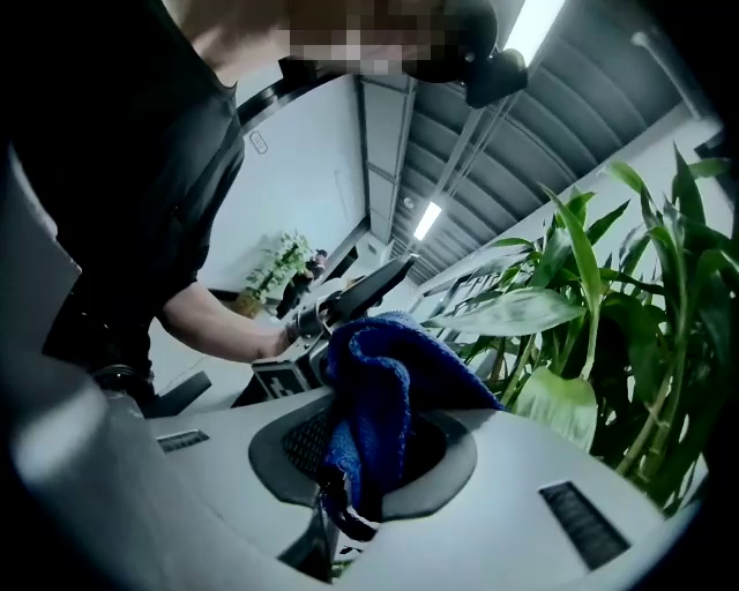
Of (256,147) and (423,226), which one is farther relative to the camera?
(423,226)

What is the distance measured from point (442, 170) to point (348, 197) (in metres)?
2.335

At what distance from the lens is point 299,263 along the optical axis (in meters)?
3.141

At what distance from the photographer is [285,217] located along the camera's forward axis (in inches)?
104.57

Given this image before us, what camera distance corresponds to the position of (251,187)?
5.733ft

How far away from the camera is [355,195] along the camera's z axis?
4047mm

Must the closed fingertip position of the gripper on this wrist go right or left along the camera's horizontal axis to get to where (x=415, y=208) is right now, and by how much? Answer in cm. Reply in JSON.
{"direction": "right", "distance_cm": 105.3}

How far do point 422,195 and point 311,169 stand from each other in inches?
82.54

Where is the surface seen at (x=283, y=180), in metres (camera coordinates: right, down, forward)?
(-1.206, -1.601, 2.102)

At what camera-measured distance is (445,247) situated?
405.4 cm

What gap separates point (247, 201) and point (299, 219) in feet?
3.972

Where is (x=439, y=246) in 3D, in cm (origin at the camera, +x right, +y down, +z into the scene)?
(181.1, -117.8, 418.5)

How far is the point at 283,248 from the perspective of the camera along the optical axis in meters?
2.907

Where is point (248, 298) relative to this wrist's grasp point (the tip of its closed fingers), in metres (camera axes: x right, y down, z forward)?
(-1.917, 0.039, 2.399)

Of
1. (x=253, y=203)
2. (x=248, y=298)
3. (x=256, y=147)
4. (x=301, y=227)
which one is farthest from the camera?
(x=301, y=227)

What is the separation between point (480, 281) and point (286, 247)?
3.125 m

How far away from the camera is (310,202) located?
2.920m

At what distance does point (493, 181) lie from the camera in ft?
5.945

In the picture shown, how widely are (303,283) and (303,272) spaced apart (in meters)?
0.217

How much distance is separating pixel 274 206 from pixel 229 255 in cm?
98.8

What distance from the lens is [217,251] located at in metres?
1.884

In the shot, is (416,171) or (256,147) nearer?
(256,147)

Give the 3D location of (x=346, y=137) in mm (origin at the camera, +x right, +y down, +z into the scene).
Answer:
(-358, -2630, 2383)

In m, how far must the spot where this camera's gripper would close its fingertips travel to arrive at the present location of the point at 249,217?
2.759

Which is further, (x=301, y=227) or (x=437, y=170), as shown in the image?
(x=301, y=227)

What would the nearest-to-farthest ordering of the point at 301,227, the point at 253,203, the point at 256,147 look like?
the point at 256,147 < the point at 253,203 < the point at 301,227
